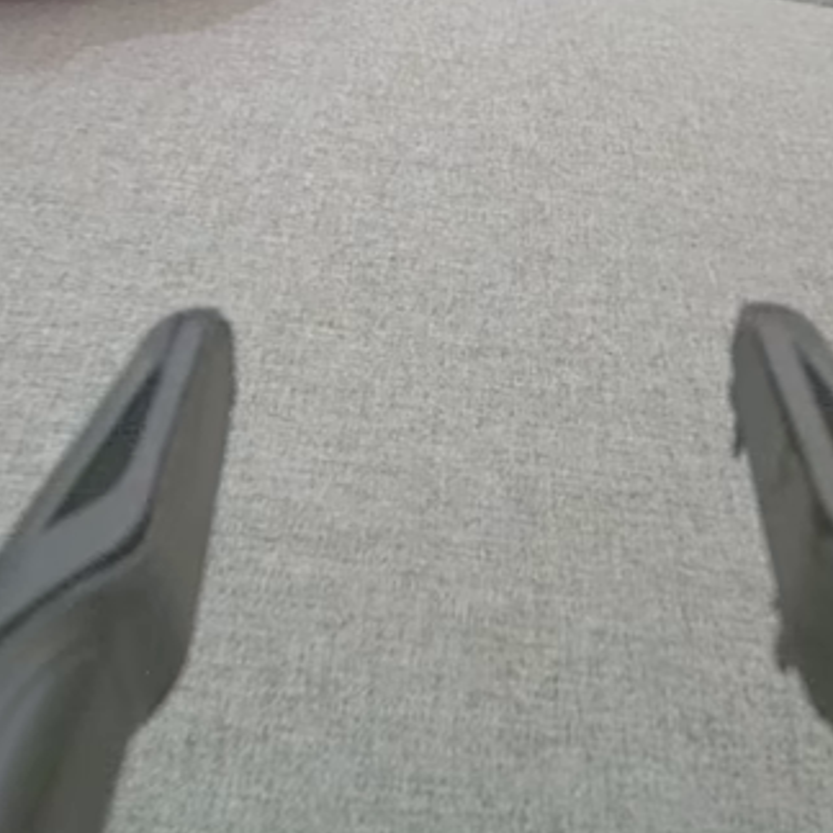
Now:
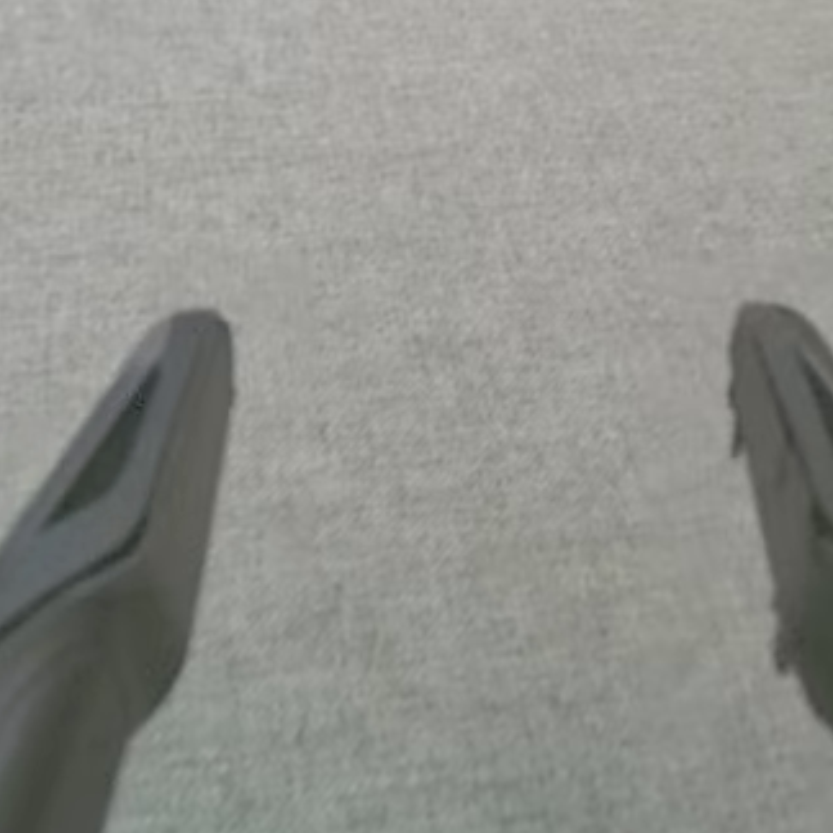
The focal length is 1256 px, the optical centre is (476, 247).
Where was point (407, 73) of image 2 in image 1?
[791, 139]
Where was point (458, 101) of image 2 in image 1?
[825, 159]
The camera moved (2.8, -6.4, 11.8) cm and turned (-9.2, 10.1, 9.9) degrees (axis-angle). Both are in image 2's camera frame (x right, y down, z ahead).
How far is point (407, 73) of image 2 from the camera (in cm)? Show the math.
In image 1: (791, 139)
Lens distortion: small
Corrected for the turn = (791, 139) rotated by (9.2, -10.1, -9.9) degrees = (529, -97)
Shift in y = -97 - 73 = -170 px
Pixels from centre = -97 - 247 = -344 px
Depth = (focal length · move down - pixels from centre · move ahead) / shift = (1256 · (-6.4) - (-344) · 11.8) / (-170) = (-8038.4 - (-4059.2)) / (-170) = -3979.2 / (-170) = 23.4 cm
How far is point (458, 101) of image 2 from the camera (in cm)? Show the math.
In image 1: (825, 159)
Lens distortion: small
Corrected for the turn = (825, 159) rotated by (9.2, -10.1, -9.9) degrees = (565, -81)
Shift in y = -81 - 101 = -182 px
Pixels from centre = -81 - 247 = -328 px
Depth = (focal length · move down - pixels from centre · move ahead) / shift = (1256 · (-6.4) - (-328) · 11.8) / (-182) = (-8038.4 - (-3870.4)) / (-182) = -4168 / (-182) = 22.9 cm
